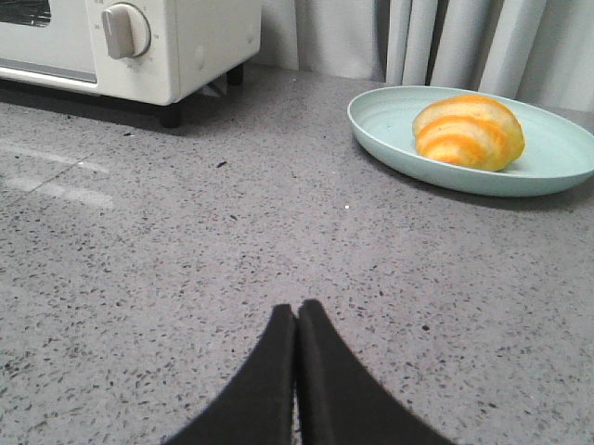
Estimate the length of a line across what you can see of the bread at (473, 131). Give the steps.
Physical span ≈ 8.3 cm
Endpoints: (413, 121), (524, 140)
Span in the image = √((524 − 413)² + (140 − 121)²) = 113 px
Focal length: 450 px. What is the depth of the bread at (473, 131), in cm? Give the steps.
Distance = focal length × physical span / span in the image = 450 × 8.3 / 113 = 33.1 cm
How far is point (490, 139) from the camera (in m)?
0.328
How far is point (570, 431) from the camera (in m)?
0.169
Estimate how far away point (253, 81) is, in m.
0.525
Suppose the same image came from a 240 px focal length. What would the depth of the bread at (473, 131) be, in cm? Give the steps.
Distance = focal length × physical span / span in the image = 240 × 8.3 / 113 = 17.6 cm
